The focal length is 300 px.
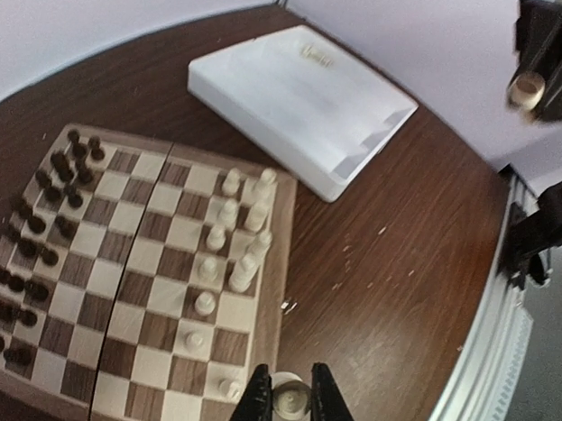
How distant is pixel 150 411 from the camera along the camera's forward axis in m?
0.184

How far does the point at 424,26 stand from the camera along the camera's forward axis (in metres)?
0.524

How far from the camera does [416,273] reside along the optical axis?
0.345m

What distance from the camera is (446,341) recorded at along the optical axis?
307 mm

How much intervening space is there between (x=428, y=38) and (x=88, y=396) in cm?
78.5

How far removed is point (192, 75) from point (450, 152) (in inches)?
18.28

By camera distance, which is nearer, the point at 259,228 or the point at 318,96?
the point at 259,228

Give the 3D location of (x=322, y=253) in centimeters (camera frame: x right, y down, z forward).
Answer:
(4.5, 4.7, 32.5)

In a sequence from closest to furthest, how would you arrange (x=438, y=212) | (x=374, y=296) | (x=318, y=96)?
(x=374, y=296)
(x=438, y=212)
(x=318, y=96)

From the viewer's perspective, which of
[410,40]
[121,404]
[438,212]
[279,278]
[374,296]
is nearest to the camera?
[121,404]

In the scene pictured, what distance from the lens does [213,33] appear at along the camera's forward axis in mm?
502

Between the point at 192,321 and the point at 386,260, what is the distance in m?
0.229

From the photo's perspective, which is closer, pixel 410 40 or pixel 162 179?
pixel 162 179

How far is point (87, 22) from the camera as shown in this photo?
1.208 feet

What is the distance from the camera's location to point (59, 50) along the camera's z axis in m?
0.363

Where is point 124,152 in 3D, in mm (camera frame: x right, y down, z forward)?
(-167, -63, 294)

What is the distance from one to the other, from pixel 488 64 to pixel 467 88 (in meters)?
0.076

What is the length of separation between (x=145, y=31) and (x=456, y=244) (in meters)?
0.644

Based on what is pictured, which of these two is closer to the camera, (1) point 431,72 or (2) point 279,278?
(2) point 279,278

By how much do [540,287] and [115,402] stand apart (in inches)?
25.25

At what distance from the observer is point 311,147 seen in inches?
15.65

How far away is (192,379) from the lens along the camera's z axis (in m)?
0.208

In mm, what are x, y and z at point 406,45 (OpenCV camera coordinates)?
(279, -374, 577)
